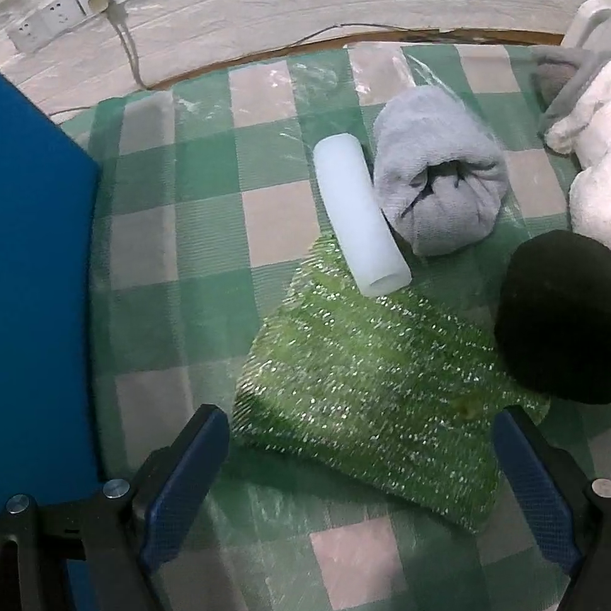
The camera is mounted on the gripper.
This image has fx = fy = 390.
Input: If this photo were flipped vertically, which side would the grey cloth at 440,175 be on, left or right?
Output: right
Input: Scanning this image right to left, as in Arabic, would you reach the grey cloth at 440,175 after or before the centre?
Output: before
